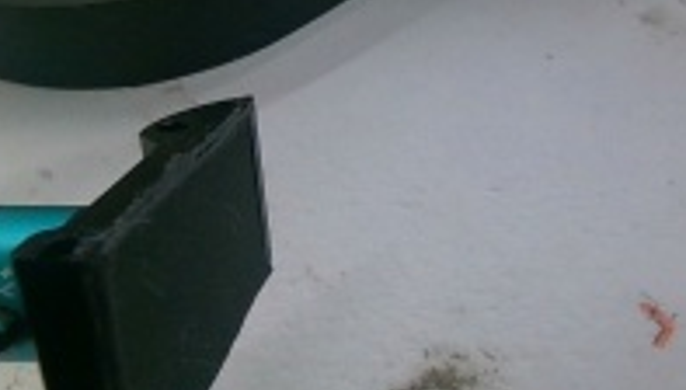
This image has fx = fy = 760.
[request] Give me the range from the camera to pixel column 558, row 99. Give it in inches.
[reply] About 8.3 in
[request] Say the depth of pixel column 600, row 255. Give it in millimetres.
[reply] About 174 mm
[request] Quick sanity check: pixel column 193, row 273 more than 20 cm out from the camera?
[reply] No
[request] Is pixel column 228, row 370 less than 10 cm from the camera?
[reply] No
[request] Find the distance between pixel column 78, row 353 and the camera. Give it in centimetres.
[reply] About 7.4 cm
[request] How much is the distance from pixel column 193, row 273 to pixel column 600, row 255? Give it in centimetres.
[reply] About 11.5 cm
